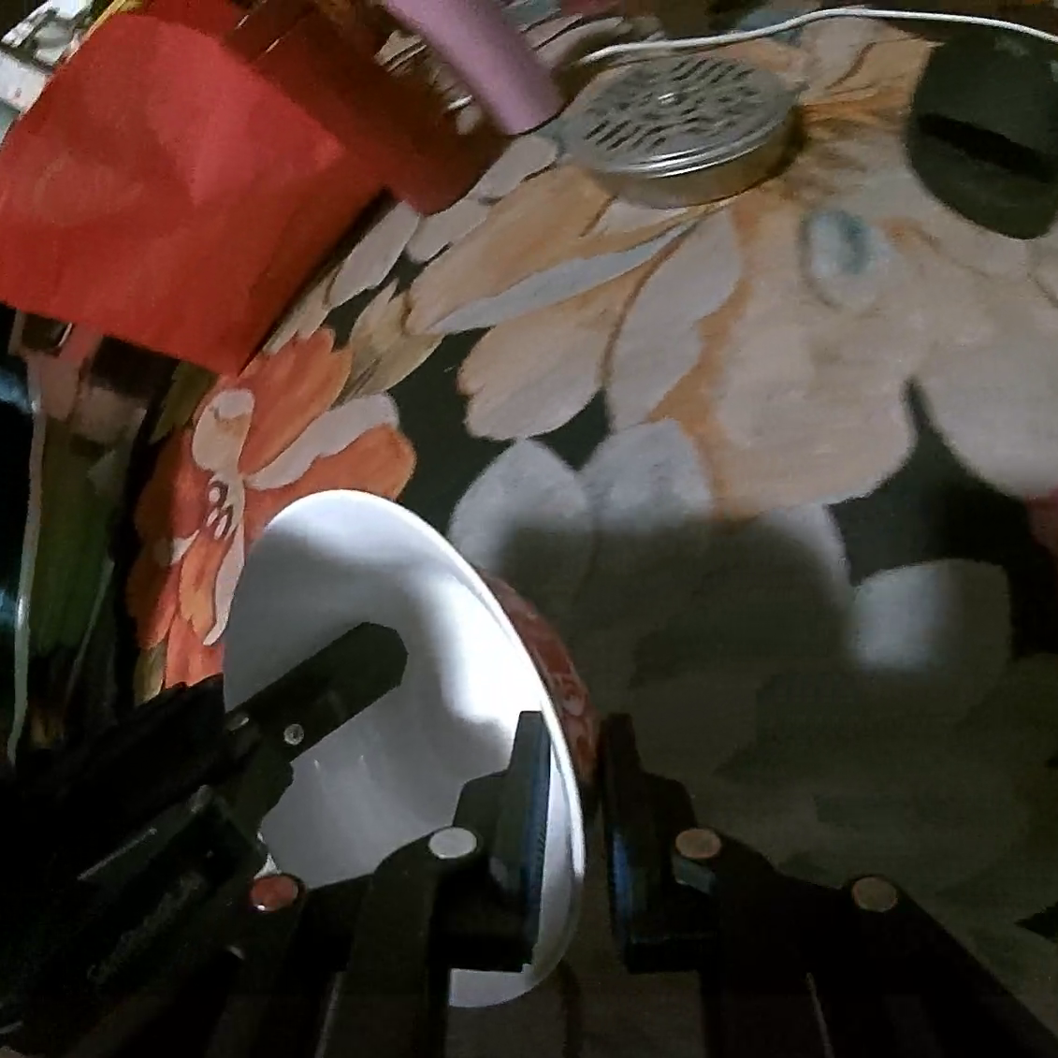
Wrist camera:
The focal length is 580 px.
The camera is 0.23 meters above the table.
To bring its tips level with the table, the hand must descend 0.11 meters.
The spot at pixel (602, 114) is 0.04 meters above the table.
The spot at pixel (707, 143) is 0.04 meters above the table.
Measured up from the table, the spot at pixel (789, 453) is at 0.00 meters.
